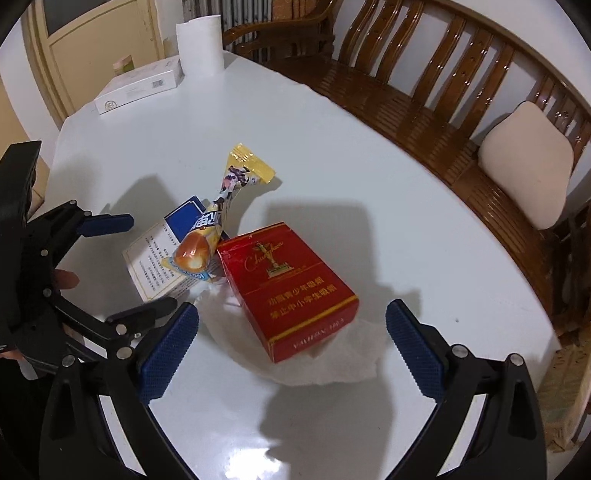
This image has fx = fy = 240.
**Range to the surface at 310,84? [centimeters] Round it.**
84 centimeters

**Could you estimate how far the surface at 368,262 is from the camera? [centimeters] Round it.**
19 centimeters

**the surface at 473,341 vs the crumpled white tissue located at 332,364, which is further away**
the surface at 473,341

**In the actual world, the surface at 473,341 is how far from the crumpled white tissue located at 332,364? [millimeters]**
141 millimeters

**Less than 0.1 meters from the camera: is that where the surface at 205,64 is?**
no

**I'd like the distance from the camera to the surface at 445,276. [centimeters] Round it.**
18 centimeters

